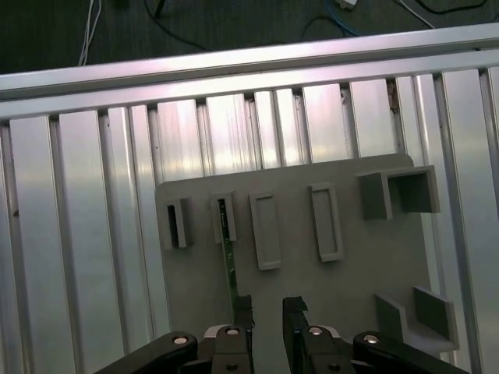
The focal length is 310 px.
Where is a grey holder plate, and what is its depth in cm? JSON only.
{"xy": [306, 241], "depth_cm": 24.1}
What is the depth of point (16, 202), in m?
0.249
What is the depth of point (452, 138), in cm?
25.5
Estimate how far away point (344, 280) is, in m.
0.241
